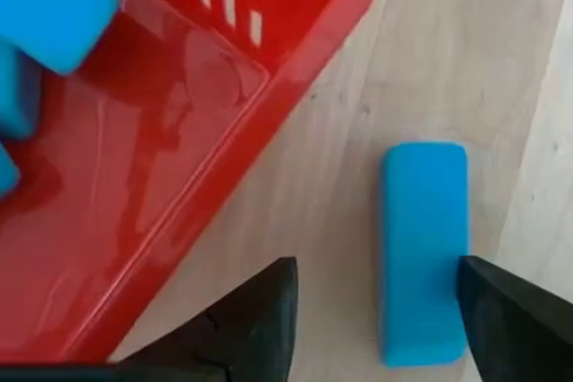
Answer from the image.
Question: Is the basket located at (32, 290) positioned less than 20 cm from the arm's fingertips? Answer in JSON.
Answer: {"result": true}

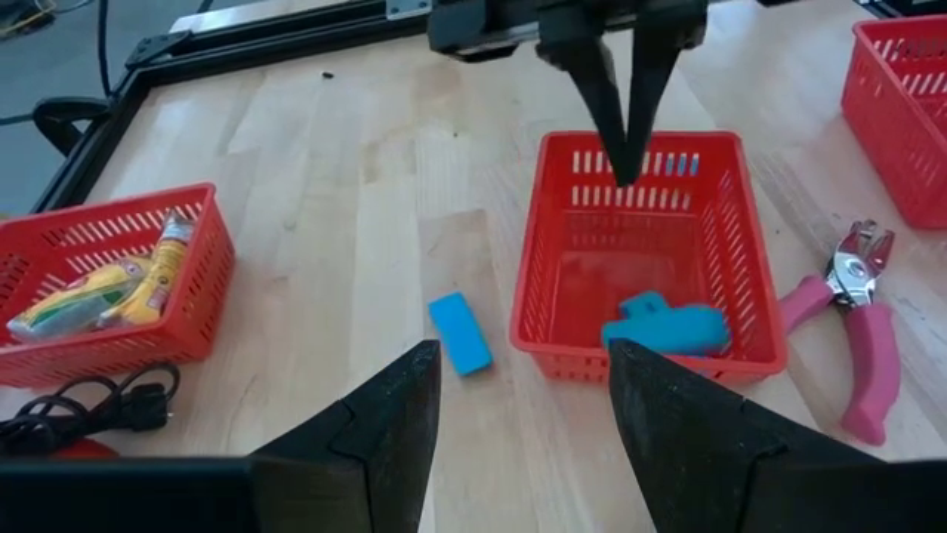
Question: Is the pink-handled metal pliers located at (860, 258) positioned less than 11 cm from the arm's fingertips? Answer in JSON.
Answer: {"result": false}

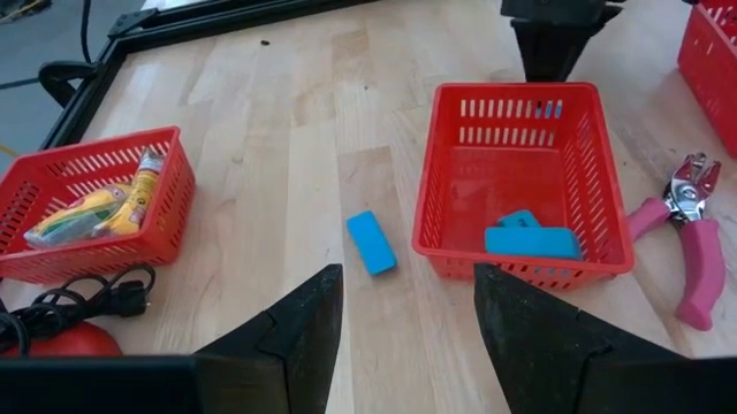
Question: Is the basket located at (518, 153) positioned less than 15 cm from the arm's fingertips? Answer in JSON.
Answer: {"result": false}

